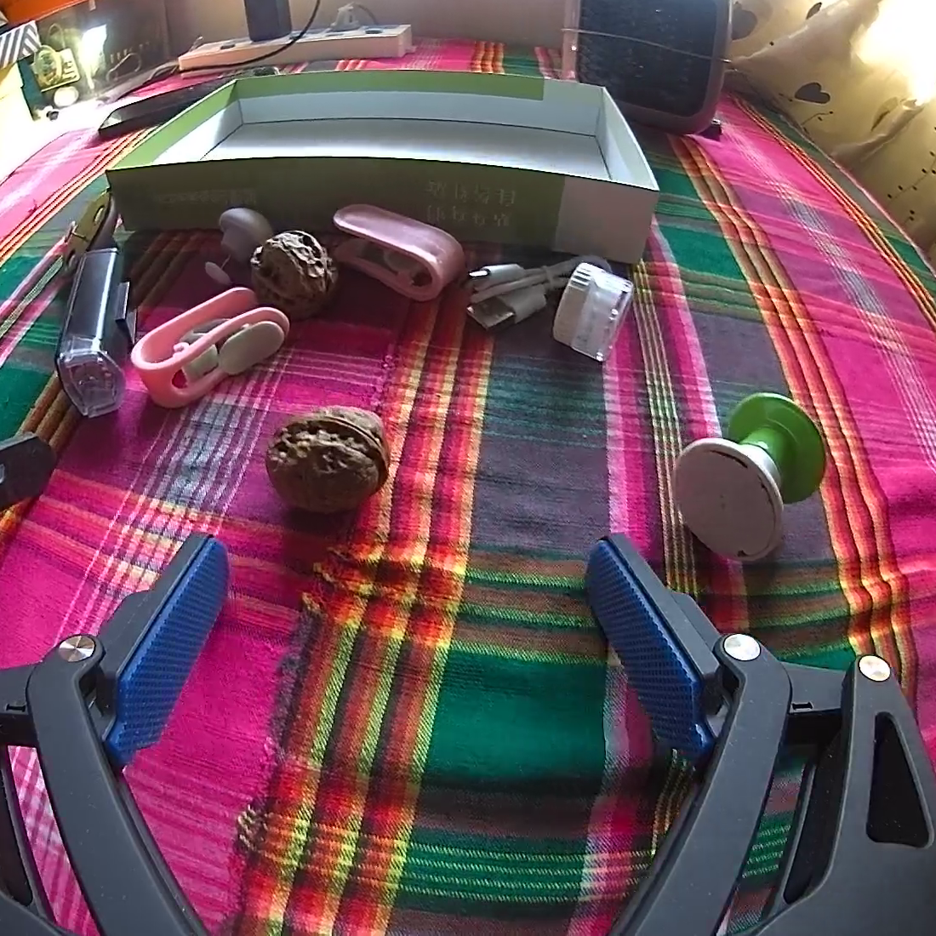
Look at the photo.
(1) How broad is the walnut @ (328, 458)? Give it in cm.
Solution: roughly 2.9cm
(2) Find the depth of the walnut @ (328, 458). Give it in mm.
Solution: roughly 117mm
